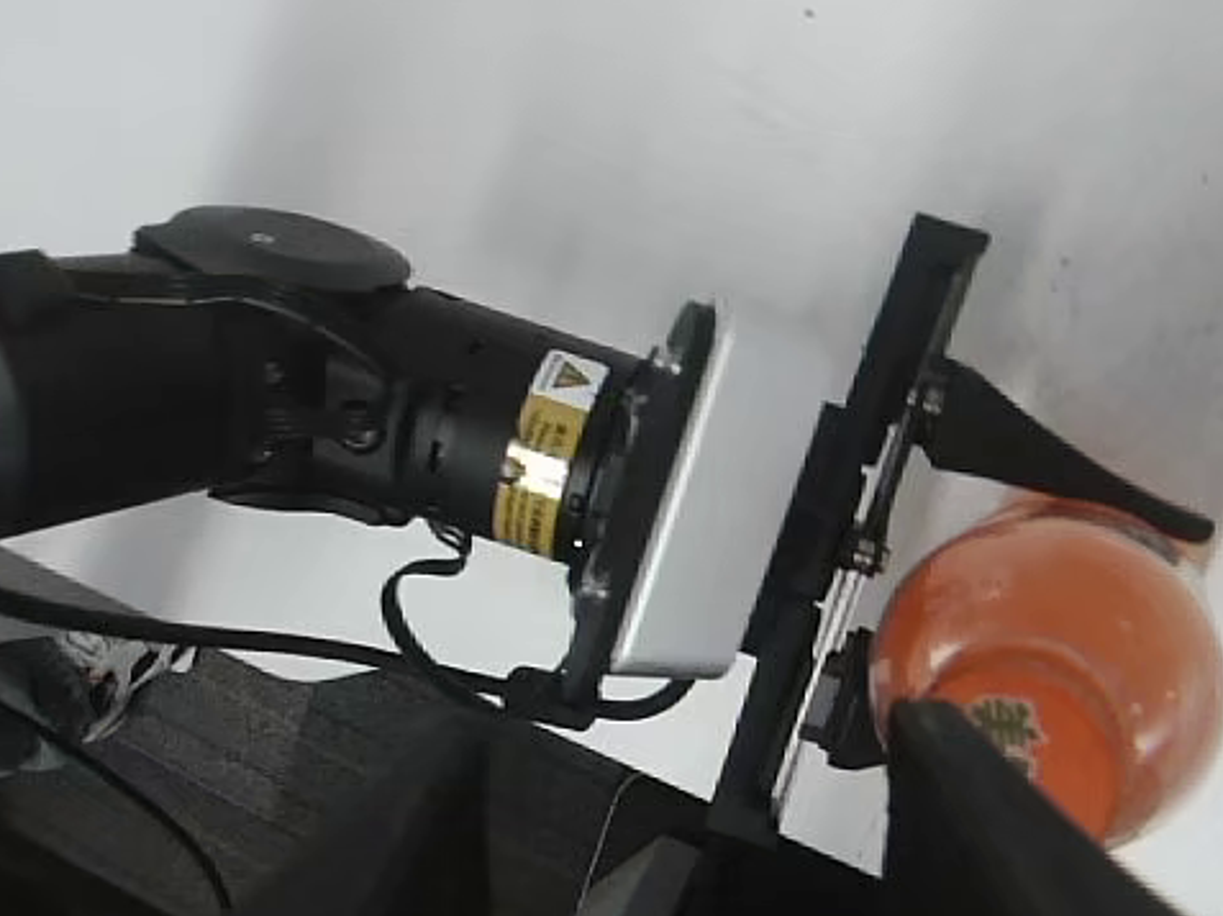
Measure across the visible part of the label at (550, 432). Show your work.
Actual size ≈ 5.0 cm
Edge pixels: (517, 548), (573, 356)
Size in pixels = √((573 − 517)² + (548 − 356)²) = 200 px
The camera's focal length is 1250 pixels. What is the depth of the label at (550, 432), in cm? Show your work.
Distance = focal length × actual size / size in pixels = 1250 × 5.0 / 200 = 31.2 cm
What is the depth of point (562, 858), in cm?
137.0
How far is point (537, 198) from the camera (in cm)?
47.3
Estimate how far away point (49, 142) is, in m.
0.549
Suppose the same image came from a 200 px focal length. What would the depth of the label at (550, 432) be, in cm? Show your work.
Distance = focal length × actual size / size in pixels = 200 × 5.0 / 200 = 5.0 cm
